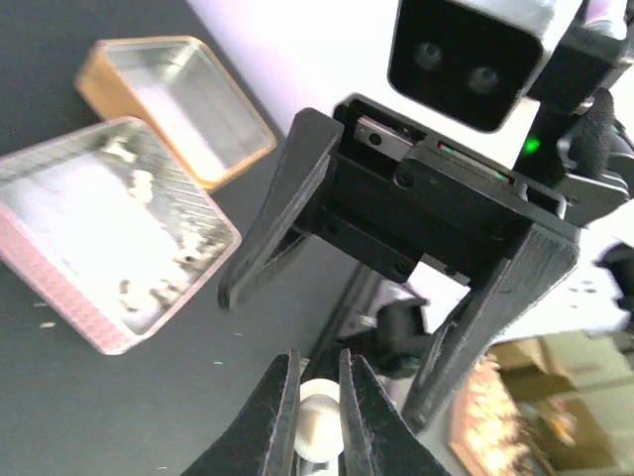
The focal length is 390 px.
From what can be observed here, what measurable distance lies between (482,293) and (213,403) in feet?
1.085

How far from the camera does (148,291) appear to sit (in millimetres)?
376

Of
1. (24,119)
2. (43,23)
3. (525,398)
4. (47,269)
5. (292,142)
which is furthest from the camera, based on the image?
(525,398)

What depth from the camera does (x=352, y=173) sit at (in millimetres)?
172

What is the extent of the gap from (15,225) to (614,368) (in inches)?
128.48

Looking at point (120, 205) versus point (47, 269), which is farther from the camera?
point (120, 205)

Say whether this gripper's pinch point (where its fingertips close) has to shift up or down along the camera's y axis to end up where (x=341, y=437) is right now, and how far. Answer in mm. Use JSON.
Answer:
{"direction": "down", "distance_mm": 23}

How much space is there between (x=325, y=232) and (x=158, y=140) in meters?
0.293

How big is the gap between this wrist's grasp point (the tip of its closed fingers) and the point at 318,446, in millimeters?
22

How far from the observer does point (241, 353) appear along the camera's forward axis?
0.432 metres

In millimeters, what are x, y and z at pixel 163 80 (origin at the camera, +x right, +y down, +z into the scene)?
(-213, -219, 532)

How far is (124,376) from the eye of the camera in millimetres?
331

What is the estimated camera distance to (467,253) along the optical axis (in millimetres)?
167

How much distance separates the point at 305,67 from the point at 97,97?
39.0cm

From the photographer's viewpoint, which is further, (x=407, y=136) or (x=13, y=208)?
(x=13, y=208)

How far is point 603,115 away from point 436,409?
0.589ft

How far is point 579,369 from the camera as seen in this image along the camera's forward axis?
2.644 metres

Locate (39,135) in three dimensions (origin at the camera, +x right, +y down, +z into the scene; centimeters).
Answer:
(-26.5, -9.9, 36.4)

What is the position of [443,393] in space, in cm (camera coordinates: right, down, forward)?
(3.7, 4.5, 11.4)

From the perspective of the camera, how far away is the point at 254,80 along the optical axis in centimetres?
74.3

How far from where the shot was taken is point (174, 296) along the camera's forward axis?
1.272ft

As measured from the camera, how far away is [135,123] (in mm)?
400

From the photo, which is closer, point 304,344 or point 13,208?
point 13,208

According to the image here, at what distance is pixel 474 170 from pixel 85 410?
1.066 feet

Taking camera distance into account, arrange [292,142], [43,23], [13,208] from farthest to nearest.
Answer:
[43,23]
[13,208]
[292,142]

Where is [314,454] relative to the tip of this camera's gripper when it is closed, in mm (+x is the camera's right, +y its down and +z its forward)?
(-2, 23, 5)

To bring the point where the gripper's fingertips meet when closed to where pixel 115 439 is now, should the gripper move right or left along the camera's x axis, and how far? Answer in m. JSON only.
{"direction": "left", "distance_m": 0.162}
